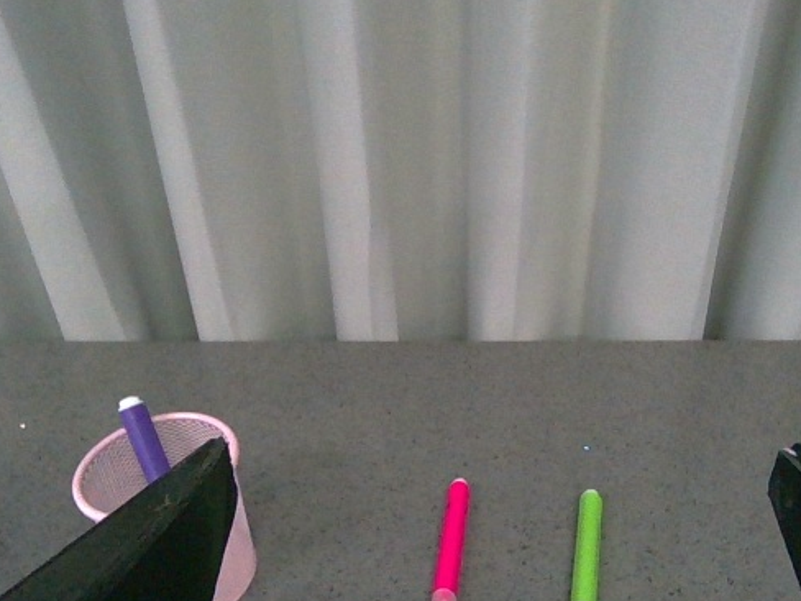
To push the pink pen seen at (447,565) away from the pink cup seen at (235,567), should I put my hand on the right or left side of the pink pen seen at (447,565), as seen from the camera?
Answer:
left
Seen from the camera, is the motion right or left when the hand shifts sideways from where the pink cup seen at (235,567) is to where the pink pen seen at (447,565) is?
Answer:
right
